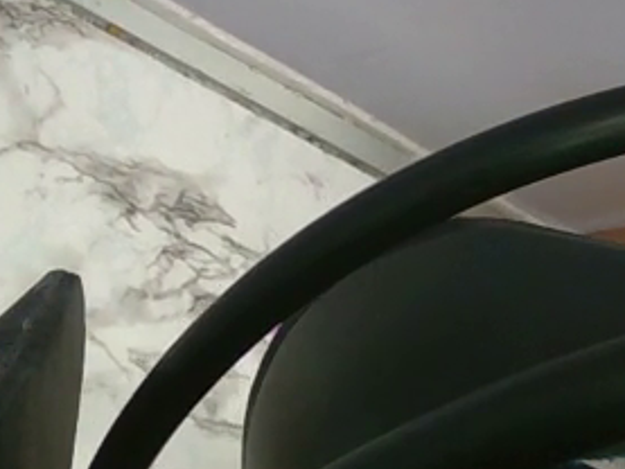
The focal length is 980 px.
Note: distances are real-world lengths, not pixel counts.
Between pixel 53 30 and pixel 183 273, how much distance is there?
0.509 ft

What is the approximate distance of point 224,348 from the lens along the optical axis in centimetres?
10.3

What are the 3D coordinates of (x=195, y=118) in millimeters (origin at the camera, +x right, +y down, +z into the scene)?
(-70, -69, 574)

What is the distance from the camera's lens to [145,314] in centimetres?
53.8

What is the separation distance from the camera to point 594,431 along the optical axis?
70 mm

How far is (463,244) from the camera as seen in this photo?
0.331 ft

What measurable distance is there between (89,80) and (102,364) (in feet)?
0.52

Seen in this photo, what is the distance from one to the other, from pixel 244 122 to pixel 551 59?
183mm

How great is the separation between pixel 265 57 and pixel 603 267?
536 mm

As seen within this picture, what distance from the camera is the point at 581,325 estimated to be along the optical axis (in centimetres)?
8.6

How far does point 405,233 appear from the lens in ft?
0.32

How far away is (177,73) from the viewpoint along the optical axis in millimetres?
572

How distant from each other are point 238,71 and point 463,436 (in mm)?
543

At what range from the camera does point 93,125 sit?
535 millimetres

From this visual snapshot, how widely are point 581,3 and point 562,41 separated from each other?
38 mm

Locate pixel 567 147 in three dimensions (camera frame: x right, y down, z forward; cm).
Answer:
(2.3, -0.8, 9.0)

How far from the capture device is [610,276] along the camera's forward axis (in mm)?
90

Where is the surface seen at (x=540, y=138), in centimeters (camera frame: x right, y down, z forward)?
(2.1, -0.9, 9.1)
